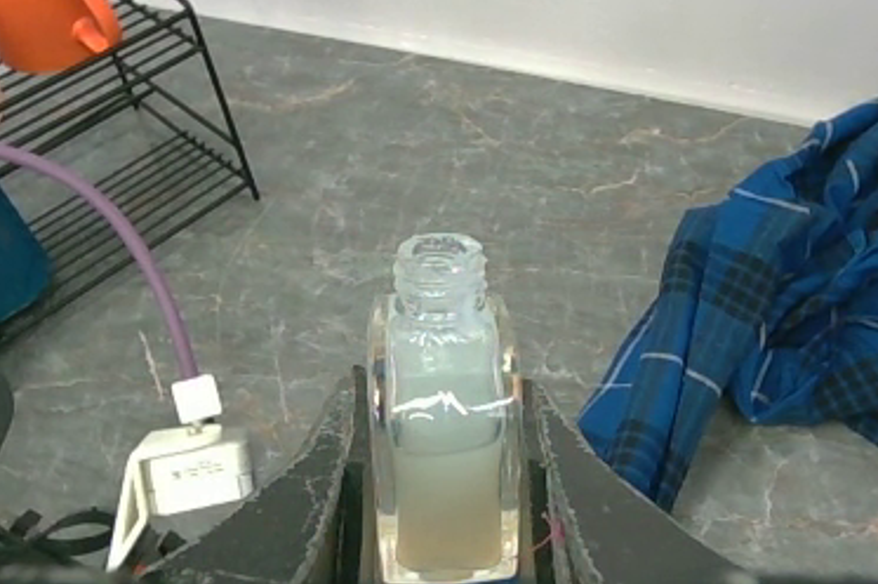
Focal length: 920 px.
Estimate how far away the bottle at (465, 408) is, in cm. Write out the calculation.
Real span ≈ 2.0 cm
Opposite edges: (374, 411), (520, 407)
Span in pixels = √((520 − 374)² + (411 − 407)²) = 146 px
Distance from the camera = focal length × real span / span in pixels = 920 × 2.0 / 146 = 12.6 cm
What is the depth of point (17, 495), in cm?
55.4
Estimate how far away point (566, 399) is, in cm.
56.7
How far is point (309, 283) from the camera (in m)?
0.657
